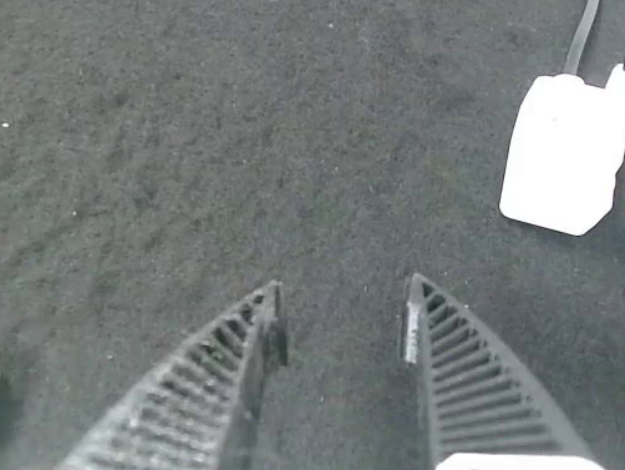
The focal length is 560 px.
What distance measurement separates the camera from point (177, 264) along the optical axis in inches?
7.24

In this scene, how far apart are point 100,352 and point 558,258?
0.146 m

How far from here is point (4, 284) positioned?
183 millimetres

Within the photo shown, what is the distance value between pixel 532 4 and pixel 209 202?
15.0cm

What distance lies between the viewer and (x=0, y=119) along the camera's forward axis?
0.685ft

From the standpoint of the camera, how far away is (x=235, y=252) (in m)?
0.185

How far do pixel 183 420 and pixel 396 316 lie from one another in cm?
9.4

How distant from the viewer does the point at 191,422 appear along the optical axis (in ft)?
0.302

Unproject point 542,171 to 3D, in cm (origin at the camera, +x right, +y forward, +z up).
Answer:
(7.1, 17.3, 2.0)

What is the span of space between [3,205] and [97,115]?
0.044m

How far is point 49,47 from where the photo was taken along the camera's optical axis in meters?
0.221

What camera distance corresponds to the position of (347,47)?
0.711 ft

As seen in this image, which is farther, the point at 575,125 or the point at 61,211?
the point at 61,211

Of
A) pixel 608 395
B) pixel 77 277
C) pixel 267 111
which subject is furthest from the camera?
pixel 267 111

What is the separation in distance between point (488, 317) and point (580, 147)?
0.058m

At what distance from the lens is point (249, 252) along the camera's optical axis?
18.5cm

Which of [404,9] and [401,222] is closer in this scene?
[401,222]

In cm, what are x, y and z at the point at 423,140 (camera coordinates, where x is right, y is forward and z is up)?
(4.0, 19.9, 3.4)

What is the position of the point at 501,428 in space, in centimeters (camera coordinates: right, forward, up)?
(3.0, 8.9, -3.1)

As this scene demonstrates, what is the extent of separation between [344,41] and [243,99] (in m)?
0.046

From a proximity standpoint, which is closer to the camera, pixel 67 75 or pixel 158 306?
pixel 158 306

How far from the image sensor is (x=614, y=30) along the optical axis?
21.7 centimetres

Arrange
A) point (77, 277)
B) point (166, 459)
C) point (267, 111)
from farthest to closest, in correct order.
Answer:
point (267, 111), point (77, 277), point (166, 459)
